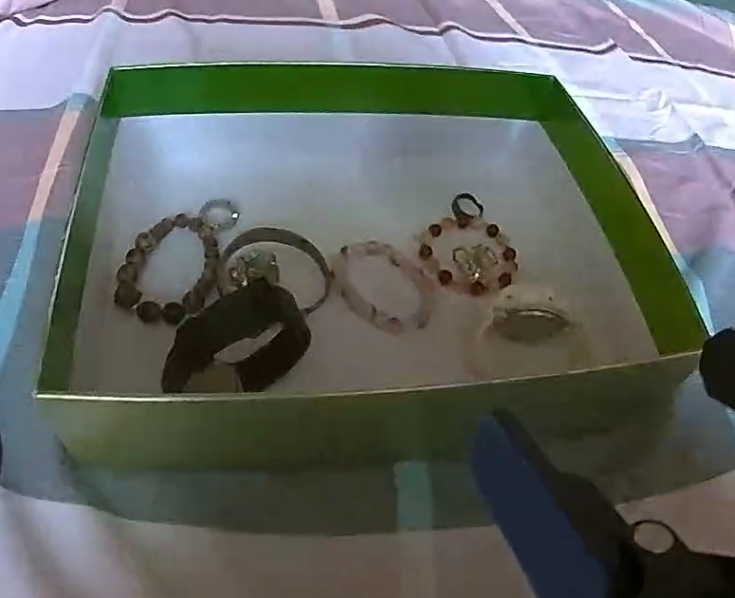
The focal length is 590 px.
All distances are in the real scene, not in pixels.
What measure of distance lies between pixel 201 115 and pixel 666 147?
382 millimetres

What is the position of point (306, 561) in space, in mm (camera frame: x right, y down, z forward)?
(-20, 107, 221)

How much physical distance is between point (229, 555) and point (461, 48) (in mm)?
453

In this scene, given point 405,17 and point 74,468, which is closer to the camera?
point 74,468

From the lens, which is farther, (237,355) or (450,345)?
(450,345)

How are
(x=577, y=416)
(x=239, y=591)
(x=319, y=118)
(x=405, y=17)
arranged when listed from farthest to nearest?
(x=405, y=17) → (x=319, y=118) → (x=577, y=416) → (x=239, y=591)

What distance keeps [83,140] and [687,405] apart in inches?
16.29

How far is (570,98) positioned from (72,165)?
1.042 ft

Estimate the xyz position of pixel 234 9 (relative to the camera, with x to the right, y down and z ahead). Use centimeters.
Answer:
(-11.5, -27.2, 49.0)

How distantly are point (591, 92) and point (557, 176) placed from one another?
18.8cm

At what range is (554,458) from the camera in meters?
0.27

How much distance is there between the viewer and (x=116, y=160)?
29.5cm

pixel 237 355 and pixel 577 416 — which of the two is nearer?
pixel 577 416

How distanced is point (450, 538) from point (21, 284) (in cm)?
25.0

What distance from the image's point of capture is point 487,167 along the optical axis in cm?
38.5

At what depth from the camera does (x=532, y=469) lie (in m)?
0.10

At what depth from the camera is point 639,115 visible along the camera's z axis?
0.47 meters

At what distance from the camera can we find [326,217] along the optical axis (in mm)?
336

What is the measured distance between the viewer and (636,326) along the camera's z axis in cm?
28.4

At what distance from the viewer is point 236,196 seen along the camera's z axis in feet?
1.10

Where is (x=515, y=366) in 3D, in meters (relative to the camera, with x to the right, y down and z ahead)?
(0.076, 0.035, 0.290)

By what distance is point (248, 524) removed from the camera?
226 mm

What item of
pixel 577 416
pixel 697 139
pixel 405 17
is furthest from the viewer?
pixel 405 17
